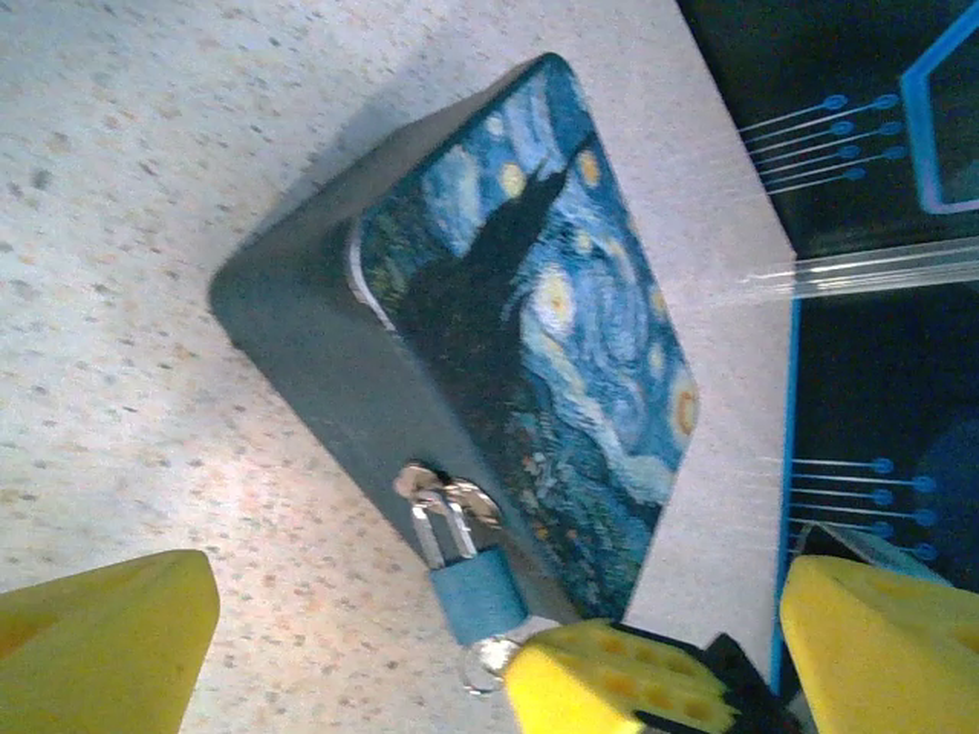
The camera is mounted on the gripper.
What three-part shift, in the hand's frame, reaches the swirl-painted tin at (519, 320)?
6 millimetres to the right / 5 millimetres up / 96 millimetres forward

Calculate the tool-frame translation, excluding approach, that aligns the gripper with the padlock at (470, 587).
8 millimetres to the left / 65 millimetres down

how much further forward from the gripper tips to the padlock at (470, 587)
roughly 59 millimetres

